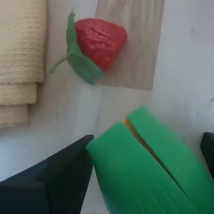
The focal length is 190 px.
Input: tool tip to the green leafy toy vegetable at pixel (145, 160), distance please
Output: 3.1 centimetres
